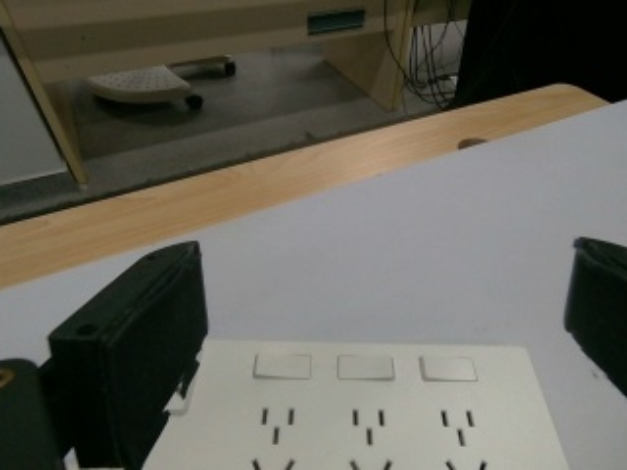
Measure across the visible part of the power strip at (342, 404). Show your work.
True size: about 17.9 cm
Opposite edges: (189, 404), (543, 404)
Size in pixels = 543 - 189 = 354 px
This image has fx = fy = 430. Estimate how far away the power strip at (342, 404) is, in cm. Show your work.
Distance = focal length * true size / size in pixels = 430 * 17.9 / 354 = 21.7 cm
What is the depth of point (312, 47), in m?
2.176
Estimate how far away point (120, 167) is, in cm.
137.6
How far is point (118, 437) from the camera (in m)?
0.062
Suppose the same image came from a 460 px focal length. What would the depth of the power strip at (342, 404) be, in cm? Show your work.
Distance = focal length * true size / size in pixels = 460 * 17.9 / 354 = 23.3 cm
